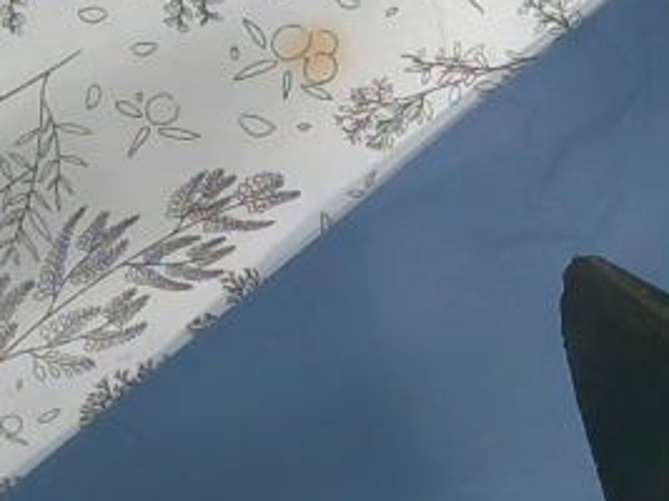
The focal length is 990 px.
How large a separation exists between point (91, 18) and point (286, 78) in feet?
0.168

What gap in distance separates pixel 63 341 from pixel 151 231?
0.128 feet

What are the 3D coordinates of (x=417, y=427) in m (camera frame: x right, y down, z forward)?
(0.022, 0.046, 0.268)

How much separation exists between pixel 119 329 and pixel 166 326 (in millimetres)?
13

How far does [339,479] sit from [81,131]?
115 mm

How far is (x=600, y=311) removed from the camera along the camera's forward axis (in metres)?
0.137

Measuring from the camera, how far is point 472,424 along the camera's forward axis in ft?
0.880

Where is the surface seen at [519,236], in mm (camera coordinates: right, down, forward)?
(47, -4, 256)

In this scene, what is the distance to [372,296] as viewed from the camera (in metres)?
0.259

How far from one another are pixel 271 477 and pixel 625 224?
0.114 m

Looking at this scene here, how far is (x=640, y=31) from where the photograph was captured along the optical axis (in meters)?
0.243

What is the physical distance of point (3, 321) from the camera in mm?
261

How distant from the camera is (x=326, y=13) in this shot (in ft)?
0.789

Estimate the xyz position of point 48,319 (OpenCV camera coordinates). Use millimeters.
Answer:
(-76, 18, 261)

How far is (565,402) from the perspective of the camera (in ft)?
0.878

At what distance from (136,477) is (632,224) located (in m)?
0.147

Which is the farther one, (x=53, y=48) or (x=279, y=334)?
(x=279, y=334)

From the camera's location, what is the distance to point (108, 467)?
0.270m

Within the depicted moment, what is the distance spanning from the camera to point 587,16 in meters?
0.242
